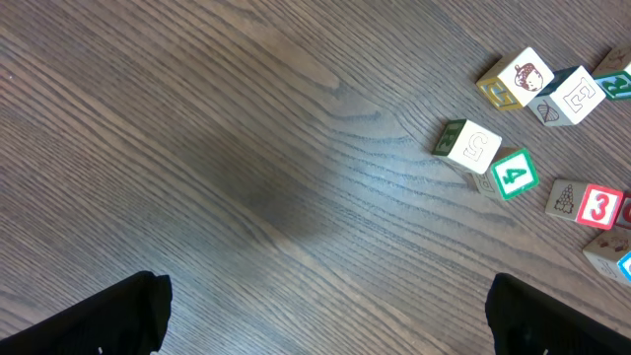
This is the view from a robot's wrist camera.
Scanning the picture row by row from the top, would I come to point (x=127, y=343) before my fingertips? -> no
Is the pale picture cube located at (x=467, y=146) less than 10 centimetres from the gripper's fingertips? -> no
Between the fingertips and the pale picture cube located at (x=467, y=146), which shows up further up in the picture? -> the pale picture cube located at (x=467, y=146)
